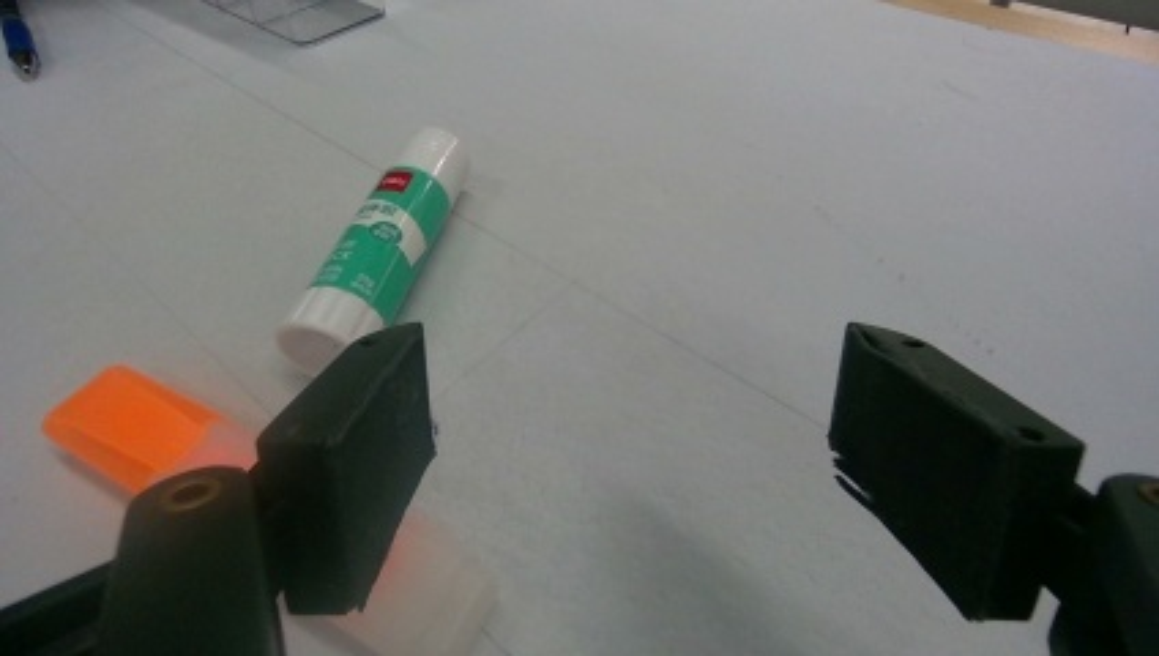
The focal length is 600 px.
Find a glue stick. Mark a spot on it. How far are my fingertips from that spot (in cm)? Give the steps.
Where the fingertips would meet: pixel (625, 361), depth ≈ 11.2 cm
Glue stick: pixel (356, 293), depth ≈ 15.9 cm
Forward = object depth − fingertip depth = 15.9 − 11.2 = 4.7 cm
Right of the fingertips ≈ -6.8 cm
Down from the fingertips ≈ -1.5 cm
Straight-line distance = √(forward² + right² + down²) = √(4.7² + (-6.8)² + (-1.5)²) = 8.4 cm
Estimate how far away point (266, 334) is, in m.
0.182
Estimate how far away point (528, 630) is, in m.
0.126
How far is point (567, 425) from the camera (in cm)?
16.0
